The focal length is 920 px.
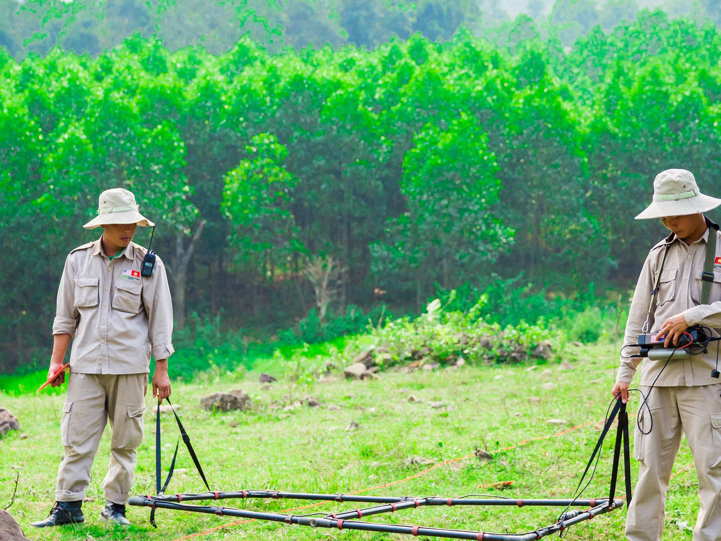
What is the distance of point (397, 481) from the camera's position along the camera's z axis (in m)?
6.80

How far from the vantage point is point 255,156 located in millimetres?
24914

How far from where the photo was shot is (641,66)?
3505 centimetres

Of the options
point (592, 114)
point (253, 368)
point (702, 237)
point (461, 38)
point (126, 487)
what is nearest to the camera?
point (702, 237)

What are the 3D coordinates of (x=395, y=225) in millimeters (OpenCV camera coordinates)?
(928, -1195, 24977)

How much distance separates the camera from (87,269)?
19.0ft

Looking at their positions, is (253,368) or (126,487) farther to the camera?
(253,368)

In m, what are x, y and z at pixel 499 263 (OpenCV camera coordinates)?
(4.08, -0.19, 27.29)

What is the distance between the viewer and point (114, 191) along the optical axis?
569 cm

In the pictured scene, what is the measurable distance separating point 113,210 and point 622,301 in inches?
852

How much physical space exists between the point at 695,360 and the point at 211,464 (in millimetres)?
4248

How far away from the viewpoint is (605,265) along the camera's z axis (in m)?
27.3

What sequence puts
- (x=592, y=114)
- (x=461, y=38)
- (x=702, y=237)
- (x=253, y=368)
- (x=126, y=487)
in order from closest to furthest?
(x=702, y=237), (x=126, y=487), (x=253, y=368), (x=592, y=114), (x=461, y=38)

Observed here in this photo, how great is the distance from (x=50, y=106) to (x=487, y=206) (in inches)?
462

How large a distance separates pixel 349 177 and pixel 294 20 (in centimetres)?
3212

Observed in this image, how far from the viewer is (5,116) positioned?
22.3 metres

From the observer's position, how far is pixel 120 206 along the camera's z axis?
5707 millimetres

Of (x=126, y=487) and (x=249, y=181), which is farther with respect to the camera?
(x=249, y=181)

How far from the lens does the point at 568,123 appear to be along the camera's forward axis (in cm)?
2647

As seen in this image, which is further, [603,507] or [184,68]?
[184,68]

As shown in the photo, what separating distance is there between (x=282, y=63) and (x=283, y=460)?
2125 cm

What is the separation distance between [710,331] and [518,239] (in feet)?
76.2

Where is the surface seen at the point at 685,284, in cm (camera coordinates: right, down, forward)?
(165, 8, 474)
